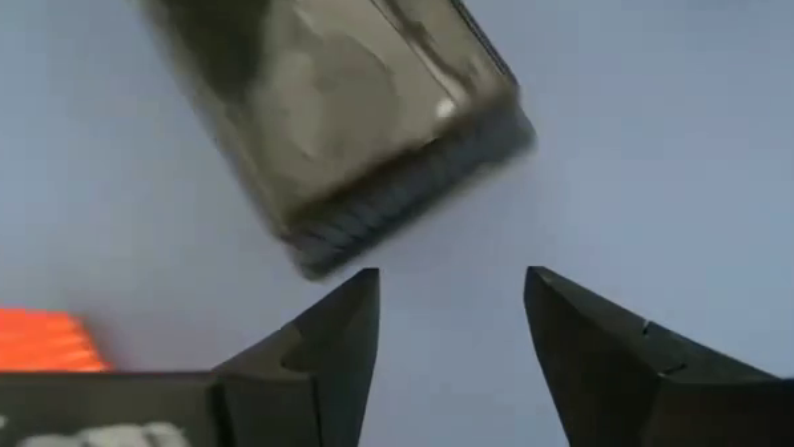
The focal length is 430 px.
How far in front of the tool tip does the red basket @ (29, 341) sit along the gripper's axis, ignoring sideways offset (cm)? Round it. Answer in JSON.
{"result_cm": 3}
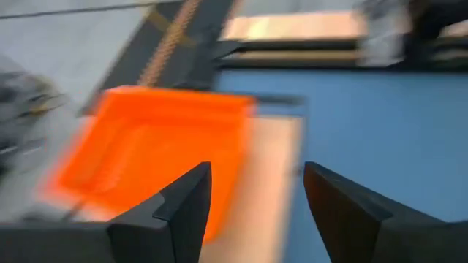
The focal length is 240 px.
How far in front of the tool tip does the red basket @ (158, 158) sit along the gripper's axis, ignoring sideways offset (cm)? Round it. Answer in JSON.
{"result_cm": 14}
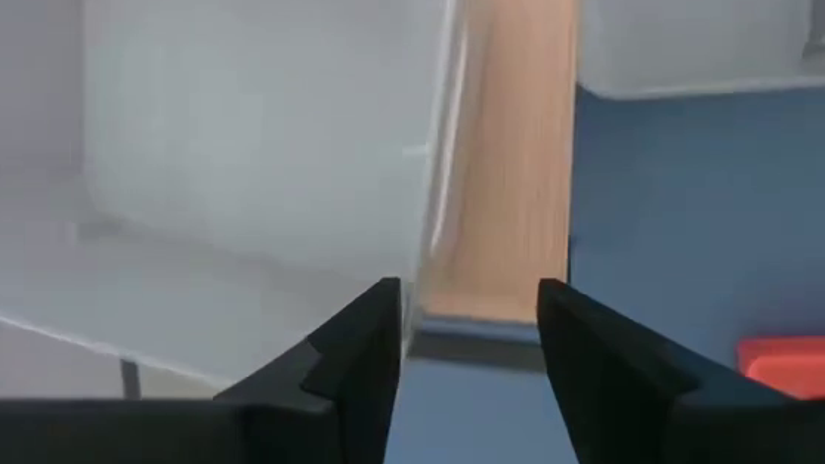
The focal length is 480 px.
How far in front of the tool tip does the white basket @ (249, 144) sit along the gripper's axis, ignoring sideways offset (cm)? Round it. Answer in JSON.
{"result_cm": 11}
